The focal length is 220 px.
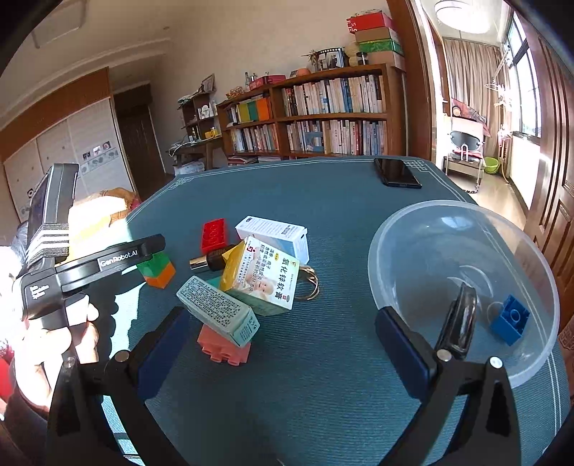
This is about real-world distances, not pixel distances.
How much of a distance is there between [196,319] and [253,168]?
466 millimetres

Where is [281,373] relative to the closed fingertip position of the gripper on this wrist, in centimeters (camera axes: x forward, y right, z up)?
(1.6, -0.2, -5.9)

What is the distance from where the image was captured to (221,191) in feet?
1.52

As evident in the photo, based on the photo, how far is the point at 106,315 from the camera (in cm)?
21.0

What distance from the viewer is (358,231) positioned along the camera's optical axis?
0.27 m

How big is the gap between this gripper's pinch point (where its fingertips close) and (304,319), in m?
0.06

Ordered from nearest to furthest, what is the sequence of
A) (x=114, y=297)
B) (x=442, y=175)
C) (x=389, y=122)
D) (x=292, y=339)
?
(x=292, y=339), (x=114, y=297), (x=442, y=175), (x=389, y=122)

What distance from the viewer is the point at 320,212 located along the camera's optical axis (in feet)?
1.04

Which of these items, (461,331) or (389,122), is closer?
(461,331)

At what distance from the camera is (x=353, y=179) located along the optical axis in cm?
40.2

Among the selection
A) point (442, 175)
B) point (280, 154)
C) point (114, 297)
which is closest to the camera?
point (114, 297)

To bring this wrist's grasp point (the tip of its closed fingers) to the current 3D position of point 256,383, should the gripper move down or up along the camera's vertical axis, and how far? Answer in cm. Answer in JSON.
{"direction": "down", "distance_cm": 6.6}

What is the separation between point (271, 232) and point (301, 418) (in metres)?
0.17

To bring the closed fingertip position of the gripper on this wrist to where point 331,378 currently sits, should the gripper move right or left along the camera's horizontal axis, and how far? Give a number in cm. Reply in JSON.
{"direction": "right", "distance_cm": 3.4}

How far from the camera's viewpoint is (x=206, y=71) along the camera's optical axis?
1845mm

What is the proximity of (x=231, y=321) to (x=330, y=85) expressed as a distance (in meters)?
1.31

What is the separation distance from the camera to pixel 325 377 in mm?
136

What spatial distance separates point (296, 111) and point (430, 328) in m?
1.47

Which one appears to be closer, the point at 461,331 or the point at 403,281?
the point at 461,331

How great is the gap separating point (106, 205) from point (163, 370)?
60.42 inches

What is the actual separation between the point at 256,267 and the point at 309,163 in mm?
440

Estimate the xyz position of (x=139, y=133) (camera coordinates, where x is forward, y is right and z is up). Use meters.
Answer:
(3.500, -3.025, 2.353)

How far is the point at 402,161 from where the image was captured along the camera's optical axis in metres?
0.47

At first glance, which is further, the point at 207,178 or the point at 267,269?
the point at 207,178

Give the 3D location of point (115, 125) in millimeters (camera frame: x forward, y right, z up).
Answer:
(2371, -2675, 1914)

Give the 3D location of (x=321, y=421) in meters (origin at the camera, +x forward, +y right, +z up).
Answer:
(0.110, 0.026, -0.117)

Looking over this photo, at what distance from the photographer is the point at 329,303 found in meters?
0.19
